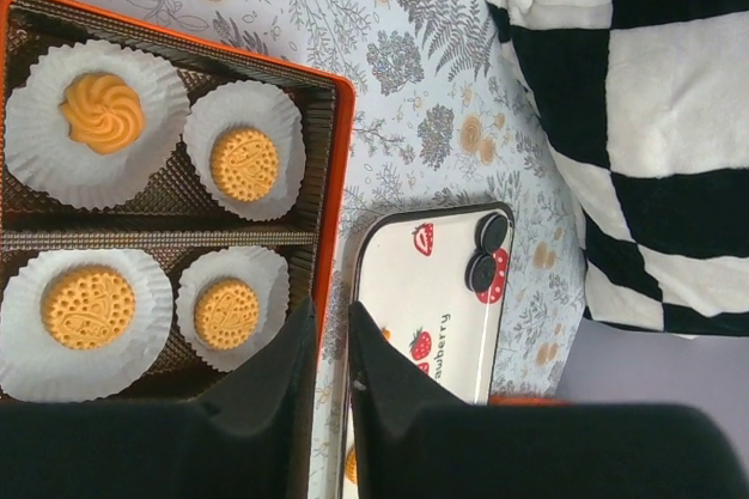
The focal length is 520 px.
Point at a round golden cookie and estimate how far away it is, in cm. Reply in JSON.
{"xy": [90, 298], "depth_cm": 28.5}
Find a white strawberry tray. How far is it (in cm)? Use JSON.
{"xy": [438, 318], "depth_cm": 56.3}
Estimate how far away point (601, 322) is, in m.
0.894
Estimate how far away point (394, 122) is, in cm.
45.2
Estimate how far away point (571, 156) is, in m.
0.569
